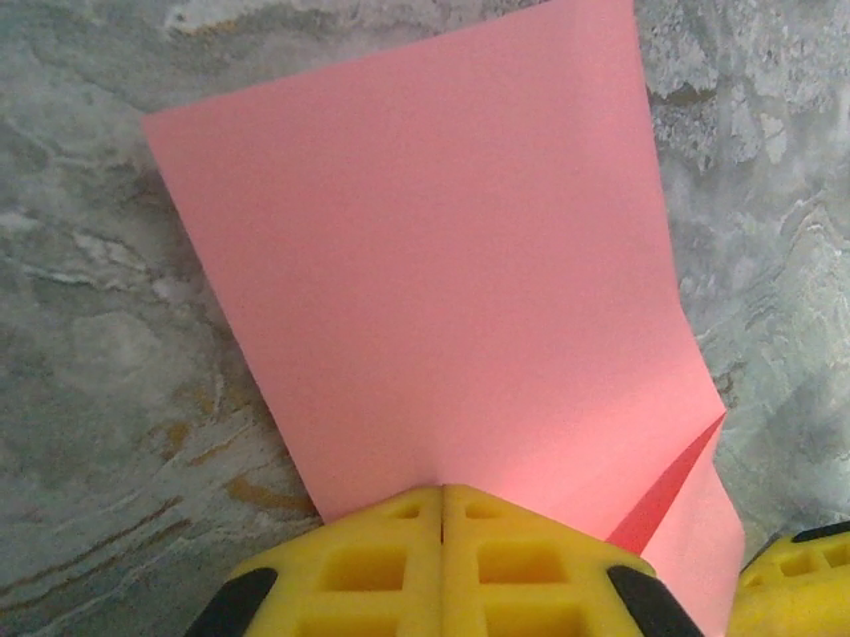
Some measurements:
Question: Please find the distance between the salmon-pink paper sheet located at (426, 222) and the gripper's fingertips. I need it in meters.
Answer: 0.051 m

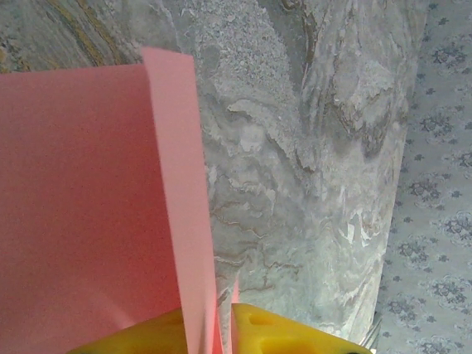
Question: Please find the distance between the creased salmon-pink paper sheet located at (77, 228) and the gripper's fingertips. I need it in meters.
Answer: 0.050 m

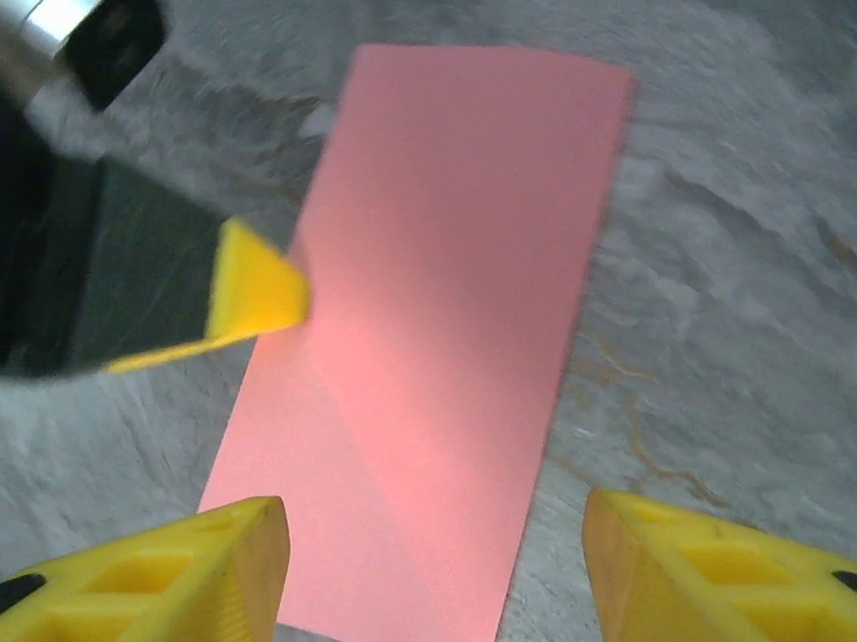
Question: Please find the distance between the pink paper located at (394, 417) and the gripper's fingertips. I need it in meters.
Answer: 0.079 m

